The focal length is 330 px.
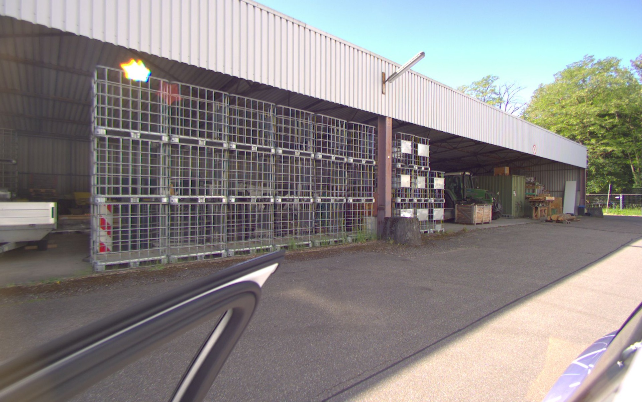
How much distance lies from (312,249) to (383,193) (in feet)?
11.9

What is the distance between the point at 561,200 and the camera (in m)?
24.4

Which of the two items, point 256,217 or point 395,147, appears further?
point 395,147

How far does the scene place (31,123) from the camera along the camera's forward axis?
1496cm

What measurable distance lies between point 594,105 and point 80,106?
138ft

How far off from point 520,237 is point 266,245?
9236 mm

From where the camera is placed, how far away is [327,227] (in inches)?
356

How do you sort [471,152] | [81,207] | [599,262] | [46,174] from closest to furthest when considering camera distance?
[599,262], [81,207], [46,174], [471,152]

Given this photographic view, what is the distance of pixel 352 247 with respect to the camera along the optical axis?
8992mm

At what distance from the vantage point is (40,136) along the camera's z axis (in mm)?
16233

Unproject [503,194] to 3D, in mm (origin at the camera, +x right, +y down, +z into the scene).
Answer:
(12847, -190, 22896)

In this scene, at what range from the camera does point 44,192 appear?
13402mm

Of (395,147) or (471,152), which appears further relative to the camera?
(471,152)

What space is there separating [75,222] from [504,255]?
12806 mm

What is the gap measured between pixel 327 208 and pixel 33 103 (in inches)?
478

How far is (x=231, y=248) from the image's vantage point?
7.57 meters

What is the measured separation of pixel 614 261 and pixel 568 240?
12.2ft

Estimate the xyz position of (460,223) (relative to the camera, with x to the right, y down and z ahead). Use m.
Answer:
(7.30, 1.27, 16.79)

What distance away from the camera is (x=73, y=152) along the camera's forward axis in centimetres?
1707

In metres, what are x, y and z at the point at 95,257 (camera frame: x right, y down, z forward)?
(-3.97, 1.04, 5.95)

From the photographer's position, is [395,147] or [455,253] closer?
[455,253]

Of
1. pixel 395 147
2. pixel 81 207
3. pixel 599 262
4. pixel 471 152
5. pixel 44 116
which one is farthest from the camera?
pixel 471 152

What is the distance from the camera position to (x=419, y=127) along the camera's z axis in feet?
62.9
